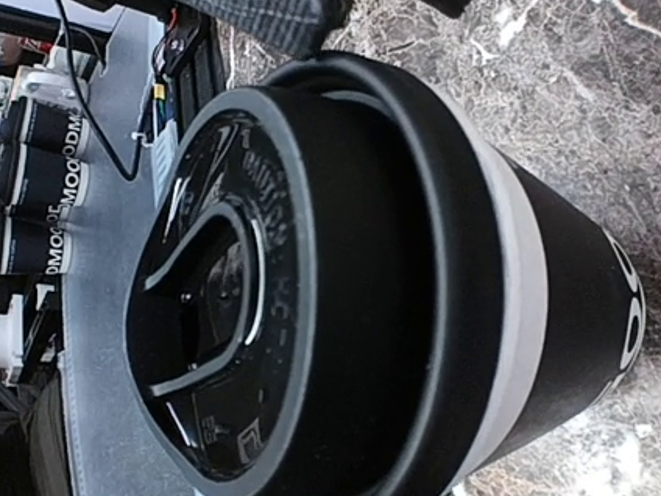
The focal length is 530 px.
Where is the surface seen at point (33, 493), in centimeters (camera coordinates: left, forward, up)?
(54.2, 79.8, -44.2)

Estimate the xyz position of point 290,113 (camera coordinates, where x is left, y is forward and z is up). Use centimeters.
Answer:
(0.5, 7.2, 1.9)

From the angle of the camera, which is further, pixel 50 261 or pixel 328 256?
pixel 50 261

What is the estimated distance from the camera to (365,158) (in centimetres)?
7.0

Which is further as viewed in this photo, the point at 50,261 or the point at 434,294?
the point at 50,261

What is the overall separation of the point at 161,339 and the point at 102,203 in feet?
1.785

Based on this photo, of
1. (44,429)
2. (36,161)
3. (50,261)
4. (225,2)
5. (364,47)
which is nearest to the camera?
(225,2)

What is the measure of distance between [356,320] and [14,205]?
702mm

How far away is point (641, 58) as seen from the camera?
151 millimetres

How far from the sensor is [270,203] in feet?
0.242

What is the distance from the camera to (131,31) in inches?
24.72

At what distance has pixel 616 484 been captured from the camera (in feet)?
0.464

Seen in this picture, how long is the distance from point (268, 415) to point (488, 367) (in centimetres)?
3.2

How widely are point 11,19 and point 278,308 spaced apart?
2.639 ft

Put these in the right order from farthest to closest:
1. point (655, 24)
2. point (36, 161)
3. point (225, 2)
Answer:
point (36, 161)
point (655, 24)
point (225, 2)

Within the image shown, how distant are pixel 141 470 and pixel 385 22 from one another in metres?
0.404

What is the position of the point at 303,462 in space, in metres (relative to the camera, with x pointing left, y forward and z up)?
(0.004, 0.064, -0.027)

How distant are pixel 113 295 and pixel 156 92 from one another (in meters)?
0.209

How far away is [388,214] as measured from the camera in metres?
0.067

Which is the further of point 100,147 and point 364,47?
point 100,147

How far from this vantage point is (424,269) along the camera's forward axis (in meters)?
0.067

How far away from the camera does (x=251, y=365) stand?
7.8 cm

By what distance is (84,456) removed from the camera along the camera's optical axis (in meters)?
0.568
